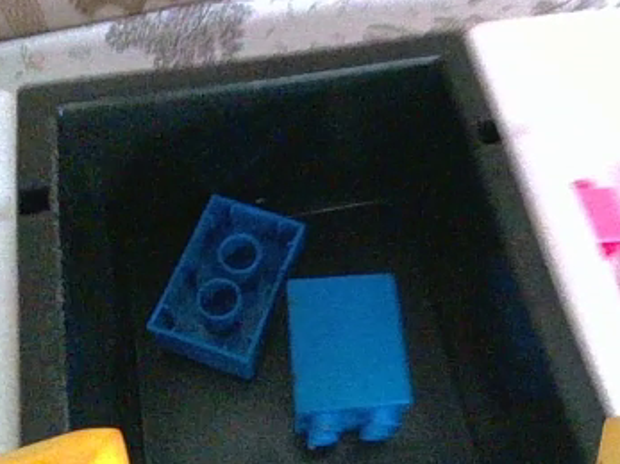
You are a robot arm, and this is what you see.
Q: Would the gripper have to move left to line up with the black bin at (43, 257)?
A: yes
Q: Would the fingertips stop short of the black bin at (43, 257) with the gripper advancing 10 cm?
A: no
